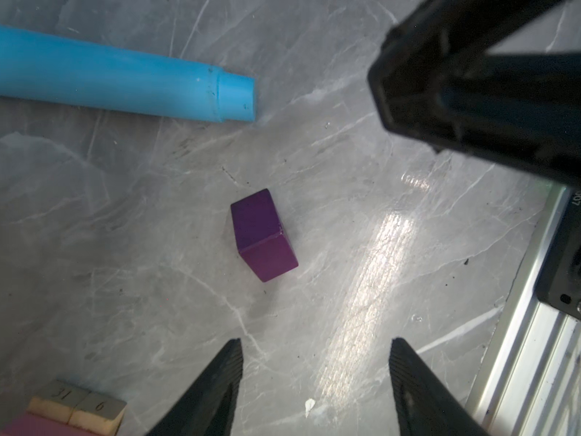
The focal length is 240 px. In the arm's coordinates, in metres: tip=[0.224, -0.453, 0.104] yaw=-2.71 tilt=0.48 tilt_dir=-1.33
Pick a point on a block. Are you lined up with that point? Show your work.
Block: at (266, 251)
Going straight down, the gripper lands at: (303, 287)
Error right in the image ≈ -0.024 m
Error up in the image ≈ 0.029 m
Image right, in the arm's axes = (cos(yaw), sin(yaw)) = (cos(-2.71), sin(-2.71)) = (-0.908, -0.418)
Image up, in the arm's axes = (-sin(yaw), cos(yaw)) = (0.418, -0.908)
Move = error right × image right + error up × image up = -0.024 × (-0.908, -0.418) + 0.029 × (0.418, -0.908) = (0.034, -0.016) m
New position = tip + move = (0.224, -0.453) + (0.034, -0.016) = (0.258, -0.469) m
Length of the move = √(0.034² + (-0.016)²) = 0.038 m
Lined up (within 0.02 m)? 0.038 ≥ 0.02, so no
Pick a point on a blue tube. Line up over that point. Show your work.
Blue tube: at (31, 65)
Going straight down, the gripper lands at: (303, 287)
Error right in the image ≈ -0.144 m
Error up in the image ≈ 0.125 m
Image right, in the arm's axes = (cos(yaw), sin(yaw)) = (cos(-2.71), sin(-2.71)) = (-0.908, -0.418)
Image up, in the arm's axes = (-sin(yaw), cos(yaw)) = (0.418, -0.908)
Move = error right × image right + error up × image up = -0.144 × (-0.908, -0.418) + 0.125 × (0.418, -0.908) = (0.183, -0.053) m
New position = tip + move = (0.224, -0.453) + (0.183, -0.053) = (0.407, -0.506) m
Length of the move = √(0.183² + (-0.053)²) = 0.191 m
Lined up already (within 0.02 m)? 0.191 ≥ 0.02, so no
